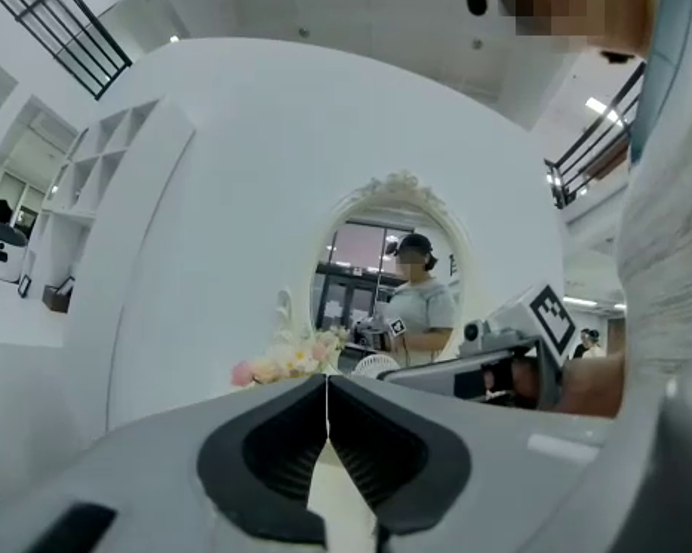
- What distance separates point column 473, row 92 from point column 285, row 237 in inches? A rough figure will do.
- About 206 inches.
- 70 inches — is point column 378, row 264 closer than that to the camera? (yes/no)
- Yes.
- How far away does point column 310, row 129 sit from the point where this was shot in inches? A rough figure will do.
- About 33 inches.
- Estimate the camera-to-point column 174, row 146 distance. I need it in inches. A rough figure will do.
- About 31 inches.
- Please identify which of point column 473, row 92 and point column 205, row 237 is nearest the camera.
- Point column 205, row 237.
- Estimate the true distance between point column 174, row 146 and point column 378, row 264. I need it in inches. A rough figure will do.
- About 43 inches.
